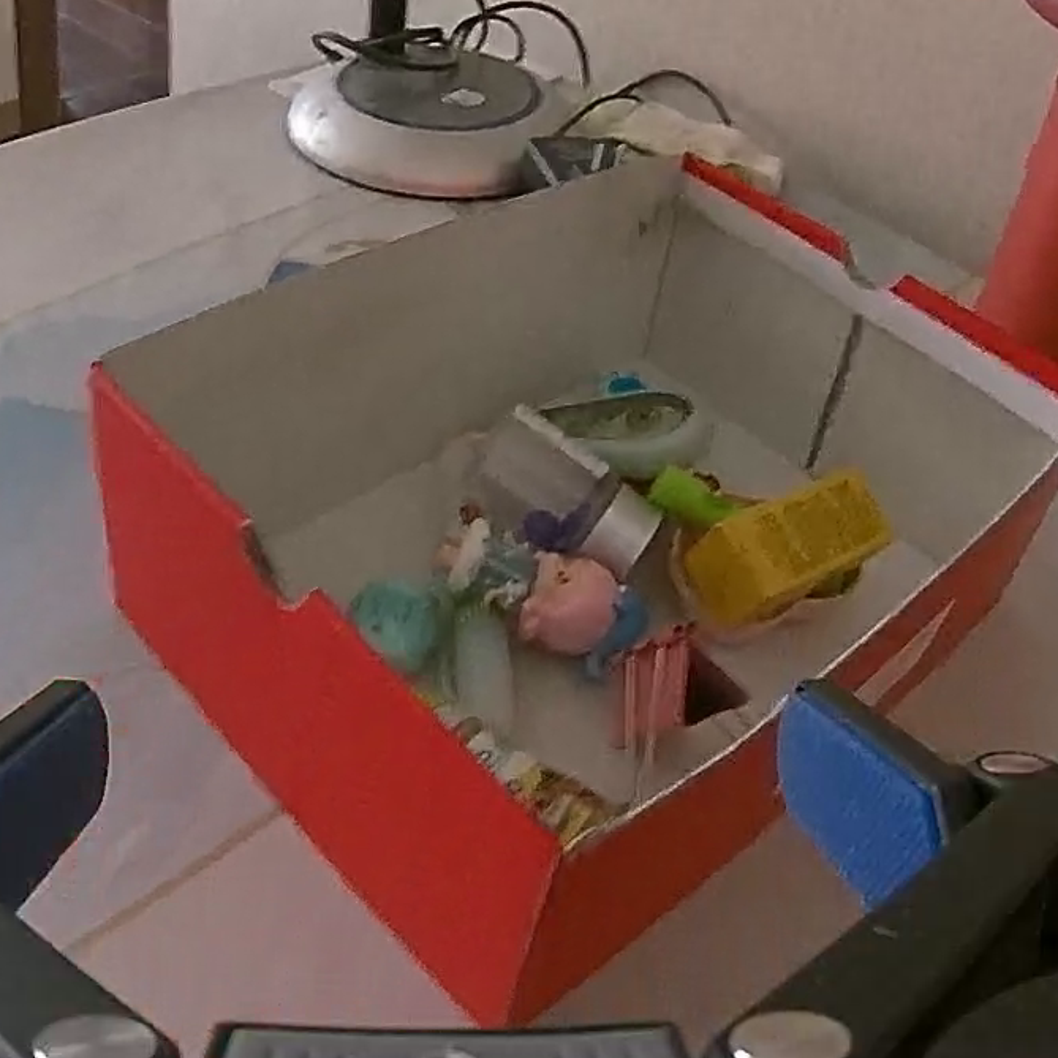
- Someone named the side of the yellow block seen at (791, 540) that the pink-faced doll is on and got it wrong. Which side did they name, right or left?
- Right.
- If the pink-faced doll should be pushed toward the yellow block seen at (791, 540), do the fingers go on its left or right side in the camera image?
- Left.
